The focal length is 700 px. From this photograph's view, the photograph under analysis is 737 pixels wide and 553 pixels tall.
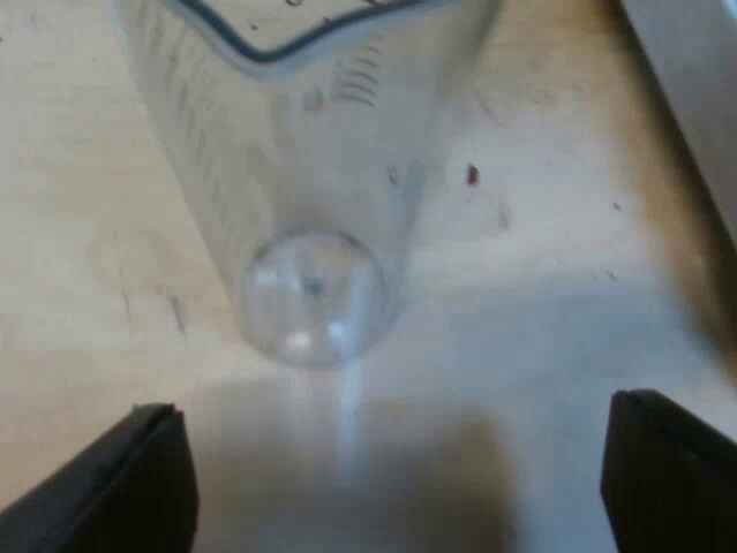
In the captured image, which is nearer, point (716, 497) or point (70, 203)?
point (716, 497)

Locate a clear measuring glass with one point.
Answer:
[311, 173]

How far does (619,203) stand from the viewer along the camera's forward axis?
195mm

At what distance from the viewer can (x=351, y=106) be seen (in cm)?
20.6

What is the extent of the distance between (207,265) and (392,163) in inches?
2.32

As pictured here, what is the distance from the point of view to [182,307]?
6.83 inches

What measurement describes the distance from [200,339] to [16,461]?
4.7 cm

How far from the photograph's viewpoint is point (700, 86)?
174 millimetres

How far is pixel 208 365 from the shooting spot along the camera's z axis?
0.548 feet

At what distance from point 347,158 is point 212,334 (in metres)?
0.063

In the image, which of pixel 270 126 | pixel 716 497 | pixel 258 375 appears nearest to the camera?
pixel 716 497

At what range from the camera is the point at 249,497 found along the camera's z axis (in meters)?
0.154

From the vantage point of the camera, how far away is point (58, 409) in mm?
160

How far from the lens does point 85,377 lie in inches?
6.46

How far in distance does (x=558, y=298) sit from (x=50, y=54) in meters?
0.160

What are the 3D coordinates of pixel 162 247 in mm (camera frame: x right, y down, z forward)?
(-53, -7, 181)

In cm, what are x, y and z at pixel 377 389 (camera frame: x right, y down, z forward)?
(0.2, 2.7, 16.7)

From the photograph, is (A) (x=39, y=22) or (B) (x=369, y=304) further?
(A) (x=39, y=22)
